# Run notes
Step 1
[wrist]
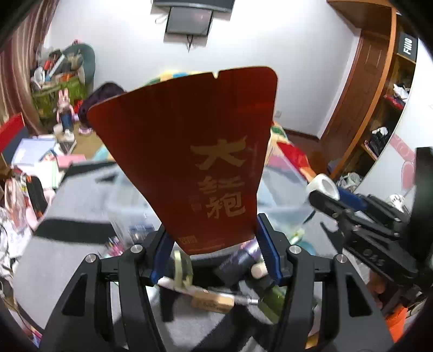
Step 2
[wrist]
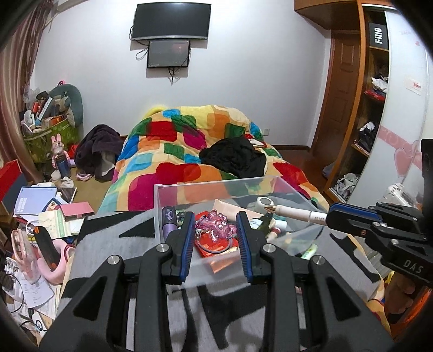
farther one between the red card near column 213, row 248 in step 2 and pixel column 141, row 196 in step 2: pixel column 141, row 196 in step 2
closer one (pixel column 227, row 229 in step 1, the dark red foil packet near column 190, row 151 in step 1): dark red foil packet near column 190, row 151 in step 1
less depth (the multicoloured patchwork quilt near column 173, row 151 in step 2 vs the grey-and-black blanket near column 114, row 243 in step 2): grey-and-black blanket
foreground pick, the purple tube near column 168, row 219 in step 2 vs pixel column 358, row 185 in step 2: purple tube near column 168, row 219 in step 2
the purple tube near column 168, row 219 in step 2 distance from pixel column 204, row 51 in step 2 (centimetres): 168.6
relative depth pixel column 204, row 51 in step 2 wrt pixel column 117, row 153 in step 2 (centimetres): 54.0
